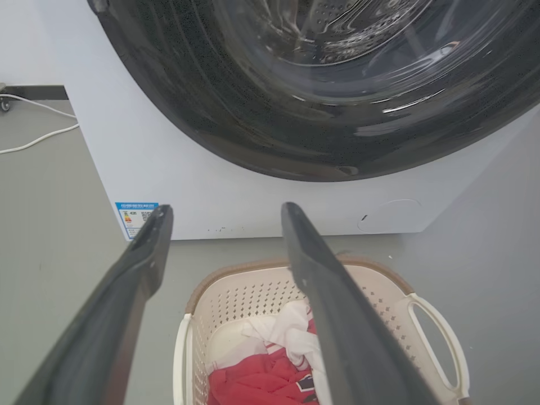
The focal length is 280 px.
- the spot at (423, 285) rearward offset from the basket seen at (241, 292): 164 millimeters
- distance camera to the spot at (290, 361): 425 millimeters
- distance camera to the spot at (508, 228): 727 millimeters
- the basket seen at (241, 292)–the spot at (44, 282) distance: 388 millimeters
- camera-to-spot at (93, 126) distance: 319 millimeters
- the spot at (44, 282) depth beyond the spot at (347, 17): 146 millimeters
